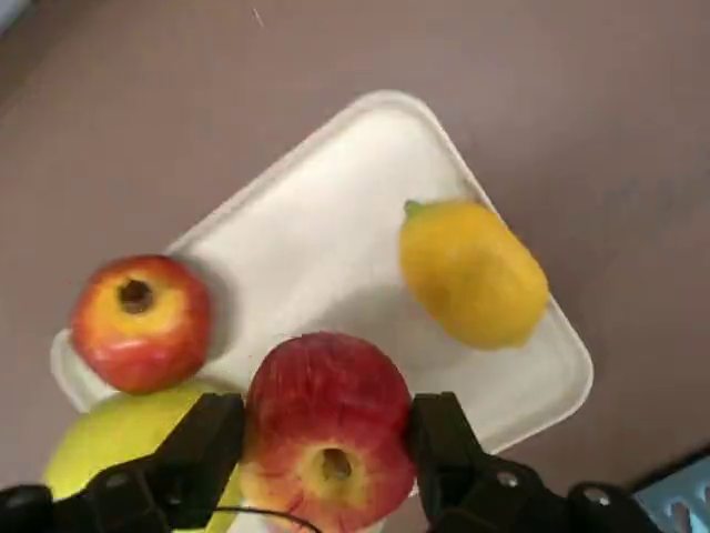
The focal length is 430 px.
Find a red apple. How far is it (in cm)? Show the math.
Location: (141, 313)
Endpoints: (141, 257), (141, 392)
Apparent size = 392 - 257 = 135 px
True size ≈ 7.4 cm
Depth = focal length × true size / apparent size = 430 × 7.4 / 135 = 23.6 cm
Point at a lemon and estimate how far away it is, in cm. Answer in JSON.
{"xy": [469, 271], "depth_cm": 20.2}
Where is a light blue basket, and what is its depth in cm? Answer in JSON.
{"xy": [681, 493], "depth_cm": 26.6}
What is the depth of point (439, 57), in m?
0.238
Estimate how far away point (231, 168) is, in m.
0.265
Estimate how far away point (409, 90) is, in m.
0.243
